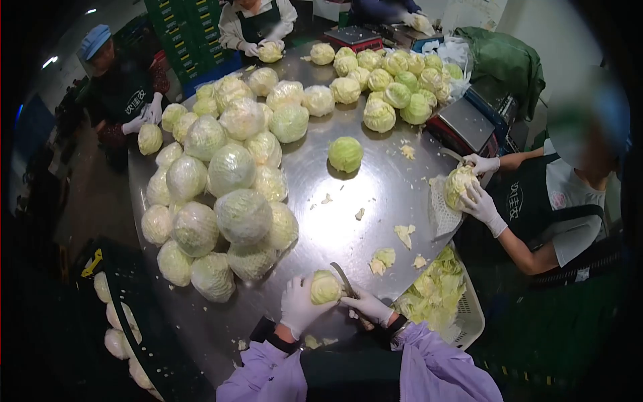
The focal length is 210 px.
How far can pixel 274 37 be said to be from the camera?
2.802ft

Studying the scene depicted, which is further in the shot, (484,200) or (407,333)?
(484,200)

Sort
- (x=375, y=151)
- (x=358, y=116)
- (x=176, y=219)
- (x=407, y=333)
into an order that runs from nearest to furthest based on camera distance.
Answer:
(x=407, y=333) → (x=176, y=219) → (x=375, y=151) → (x=358, y=116)

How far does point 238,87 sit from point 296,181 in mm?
378

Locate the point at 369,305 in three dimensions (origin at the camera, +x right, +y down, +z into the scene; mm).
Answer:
(105, 251, 428)

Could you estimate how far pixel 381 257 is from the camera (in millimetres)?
557

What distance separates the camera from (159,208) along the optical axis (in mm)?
499

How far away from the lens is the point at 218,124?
0.50 meters

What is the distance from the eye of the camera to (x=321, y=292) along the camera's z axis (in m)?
0.44

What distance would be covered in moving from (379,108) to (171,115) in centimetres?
84.0

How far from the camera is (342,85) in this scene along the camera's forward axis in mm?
702

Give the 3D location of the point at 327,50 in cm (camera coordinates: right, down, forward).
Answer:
(1.7, -75.1, 84.9)

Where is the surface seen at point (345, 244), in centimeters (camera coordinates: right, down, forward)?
(6.2, 13.3, 58.6)

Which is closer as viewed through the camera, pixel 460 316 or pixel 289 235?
pixel 289 235

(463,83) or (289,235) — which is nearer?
(289,235)

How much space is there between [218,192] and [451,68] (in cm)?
131.6

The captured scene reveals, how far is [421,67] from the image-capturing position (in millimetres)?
691

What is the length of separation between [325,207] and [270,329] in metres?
0.38

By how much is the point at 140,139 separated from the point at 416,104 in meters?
1.16

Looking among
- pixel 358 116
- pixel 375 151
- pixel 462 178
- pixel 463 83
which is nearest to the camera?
pixel 462 178

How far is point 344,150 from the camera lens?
591 millimetres

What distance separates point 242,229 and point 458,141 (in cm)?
80.0

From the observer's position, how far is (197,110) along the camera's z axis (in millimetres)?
671
